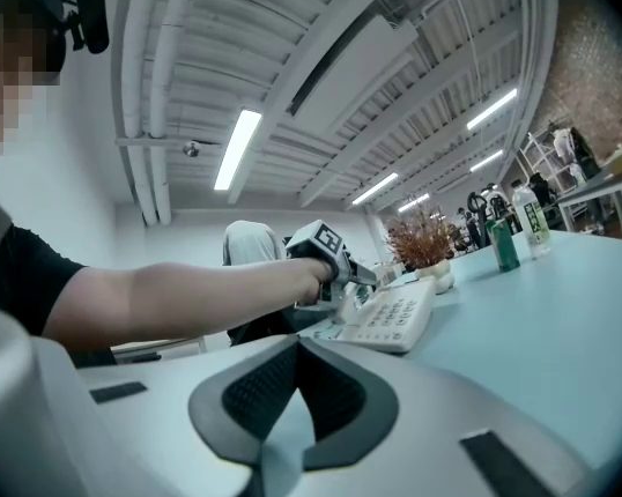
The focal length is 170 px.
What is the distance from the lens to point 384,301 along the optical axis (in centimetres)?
34.7

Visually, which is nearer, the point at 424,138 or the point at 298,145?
the point at 298,145

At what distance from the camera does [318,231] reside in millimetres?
301

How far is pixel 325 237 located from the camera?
0.303 meters

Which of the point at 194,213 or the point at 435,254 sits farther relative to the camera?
the point at 194,213

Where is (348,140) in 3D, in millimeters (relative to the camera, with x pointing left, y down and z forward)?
(-654, -1831, 2669)

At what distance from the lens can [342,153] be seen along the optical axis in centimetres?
282.7

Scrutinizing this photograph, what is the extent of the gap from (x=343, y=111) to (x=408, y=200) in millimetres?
3294

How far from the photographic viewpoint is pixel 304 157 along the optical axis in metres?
2.763

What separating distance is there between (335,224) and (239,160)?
2.850m

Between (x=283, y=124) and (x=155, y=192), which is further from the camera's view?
(x=283, y=124)

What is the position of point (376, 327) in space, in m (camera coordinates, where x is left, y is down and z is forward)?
(-0.111, 0.133, 0.272)

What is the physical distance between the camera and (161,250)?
81.14 inches

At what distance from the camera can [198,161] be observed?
2.079m

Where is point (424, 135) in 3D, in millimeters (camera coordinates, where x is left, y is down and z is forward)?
(-2365, -2298, 2894)

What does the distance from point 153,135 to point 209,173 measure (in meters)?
1.429

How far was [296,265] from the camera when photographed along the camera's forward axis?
266 millimetres

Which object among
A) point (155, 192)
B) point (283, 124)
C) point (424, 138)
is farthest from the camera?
point (424, 138)

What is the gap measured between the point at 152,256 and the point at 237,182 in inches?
66.31

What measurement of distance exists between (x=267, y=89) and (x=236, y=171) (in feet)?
3.713

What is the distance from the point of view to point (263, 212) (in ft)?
10.486

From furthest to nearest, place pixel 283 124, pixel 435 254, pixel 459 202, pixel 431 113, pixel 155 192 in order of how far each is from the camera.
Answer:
pixel 459 202 → pixel 431 113 → pixel 283 124 → pixel 155 192 → pixel 435 254

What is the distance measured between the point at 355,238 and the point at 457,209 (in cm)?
282.6
